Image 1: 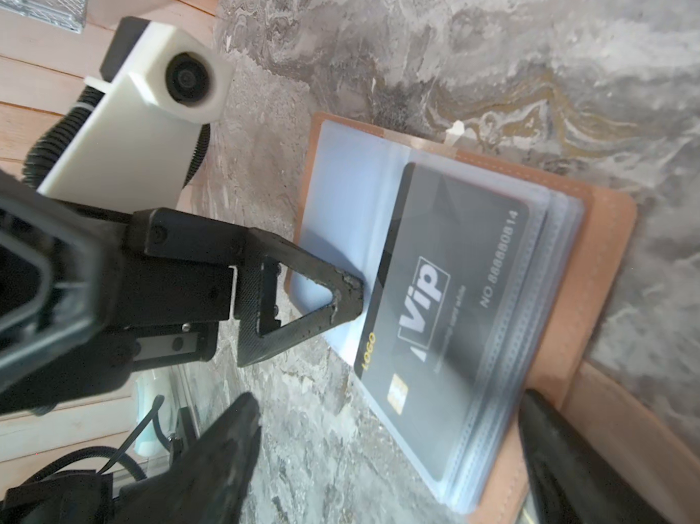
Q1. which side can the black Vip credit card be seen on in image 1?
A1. right

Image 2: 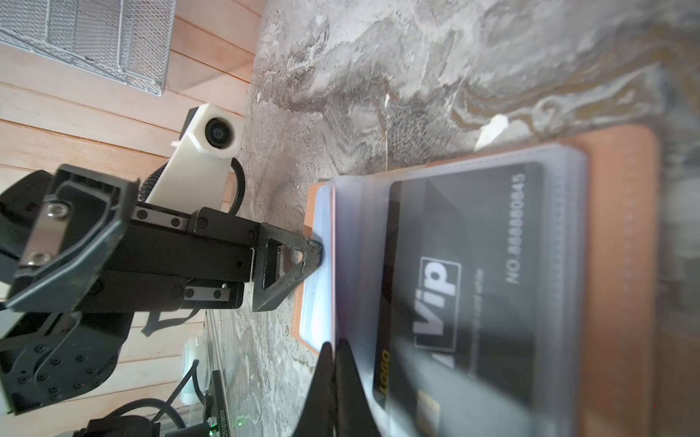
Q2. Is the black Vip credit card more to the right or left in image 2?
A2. right

